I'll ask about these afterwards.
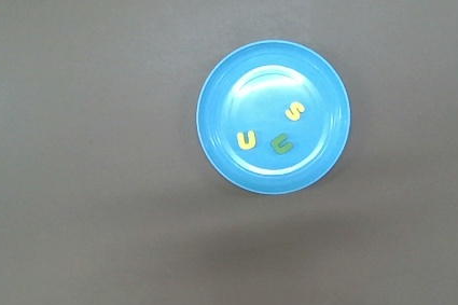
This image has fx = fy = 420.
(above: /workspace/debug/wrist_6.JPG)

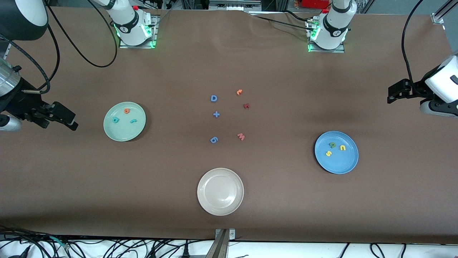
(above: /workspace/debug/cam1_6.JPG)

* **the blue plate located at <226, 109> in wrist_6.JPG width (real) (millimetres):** 198
